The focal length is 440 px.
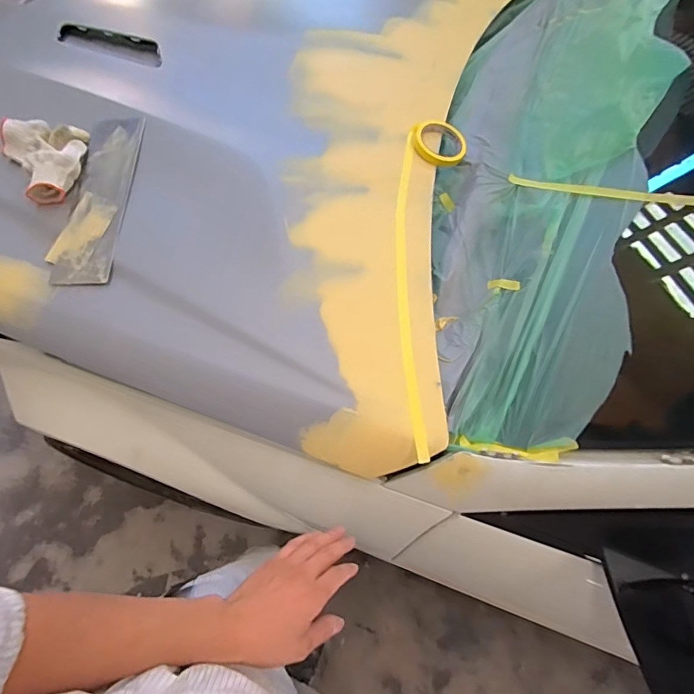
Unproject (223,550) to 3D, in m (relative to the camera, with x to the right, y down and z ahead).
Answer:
(-0.348, 0.573, 1.238)

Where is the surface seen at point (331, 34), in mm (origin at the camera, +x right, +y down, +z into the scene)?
(-33, -662, 932)

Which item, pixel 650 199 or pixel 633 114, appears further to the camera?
pixel 633 114

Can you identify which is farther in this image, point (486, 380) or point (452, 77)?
point (452, 77)

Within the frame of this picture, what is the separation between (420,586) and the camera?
4.062ft

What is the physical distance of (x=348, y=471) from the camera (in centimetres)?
62.5

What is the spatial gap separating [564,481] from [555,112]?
1.871ft

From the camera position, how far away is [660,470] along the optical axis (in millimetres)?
471

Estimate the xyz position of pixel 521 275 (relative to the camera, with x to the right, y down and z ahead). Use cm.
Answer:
(25.9, -10.5, 65.1)

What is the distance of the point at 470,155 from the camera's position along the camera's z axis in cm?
79.0

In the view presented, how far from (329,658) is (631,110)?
4.533 ft

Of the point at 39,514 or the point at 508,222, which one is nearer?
the point at 508,222

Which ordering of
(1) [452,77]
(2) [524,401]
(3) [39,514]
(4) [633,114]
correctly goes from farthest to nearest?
1. (3) [39,514]
2. (1) [452,77]
3. (4) [633,114]
4. (2) [524,401]

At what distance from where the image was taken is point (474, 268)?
685mm

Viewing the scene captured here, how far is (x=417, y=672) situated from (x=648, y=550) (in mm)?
883

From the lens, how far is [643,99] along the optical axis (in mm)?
681

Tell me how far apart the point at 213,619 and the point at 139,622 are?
2.71 inches

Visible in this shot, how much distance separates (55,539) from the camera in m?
1.250

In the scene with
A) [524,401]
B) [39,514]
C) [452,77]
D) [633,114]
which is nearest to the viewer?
[524,401]

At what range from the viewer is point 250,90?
104.5 centimetres

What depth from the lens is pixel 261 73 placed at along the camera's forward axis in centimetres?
110.9

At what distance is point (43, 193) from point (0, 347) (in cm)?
31.4

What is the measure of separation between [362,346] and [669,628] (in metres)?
0.476
